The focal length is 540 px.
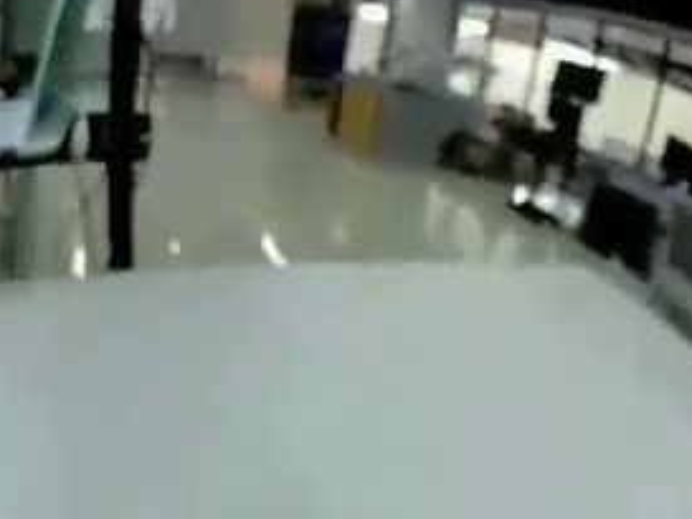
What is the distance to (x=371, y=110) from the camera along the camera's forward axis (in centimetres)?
507.1

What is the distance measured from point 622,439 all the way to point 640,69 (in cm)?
565.7

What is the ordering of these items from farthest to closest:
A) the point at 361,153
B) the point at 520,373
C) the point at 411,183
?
1. the point at 361,153
2. the point at 411,183
3. the point at 520,373

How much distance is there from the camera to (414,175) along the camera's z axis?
5072 millimetres

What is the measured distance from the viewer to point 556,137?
5.007m

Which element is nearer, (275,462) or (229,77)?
(275,462)

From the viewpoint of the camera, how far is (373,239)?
3.360 meters

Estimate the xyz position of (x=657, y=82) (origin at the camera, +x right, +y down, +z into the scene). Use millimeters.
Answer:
(3246, -1971, 4691)

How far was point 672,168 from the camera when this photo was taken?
164.38 inches

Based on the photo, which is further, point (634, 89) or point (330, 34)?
point (330, 34)

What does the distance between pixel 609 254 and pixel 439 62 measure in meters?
2.997

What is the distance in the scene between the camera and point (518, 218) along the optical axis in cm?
462.1

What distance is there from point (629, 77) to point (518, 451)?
5754 mm

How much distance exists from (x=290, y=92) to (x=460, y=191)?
8.008 feet

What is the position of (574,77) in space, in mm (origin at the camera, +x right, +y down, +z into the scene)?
(1940, -1595, 4081)

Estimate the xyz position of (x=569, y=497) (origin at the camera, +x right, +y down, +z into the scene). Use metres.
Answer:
(0.183, 0.174, 0.368)

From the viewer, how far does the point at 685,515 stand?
1.223 feet

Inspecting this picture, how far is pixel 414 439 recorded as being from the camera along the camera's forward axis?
394mm

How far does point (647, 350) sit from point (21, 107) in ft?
3.043

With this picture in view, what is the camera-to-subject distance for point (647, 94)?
4812 mm

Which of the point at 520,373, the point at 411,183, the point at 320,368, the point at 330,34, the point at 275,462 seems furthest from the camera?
the point at 330,34

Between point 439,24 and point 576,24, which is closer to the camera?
point 576,24

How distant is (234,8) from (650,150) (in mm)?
4722
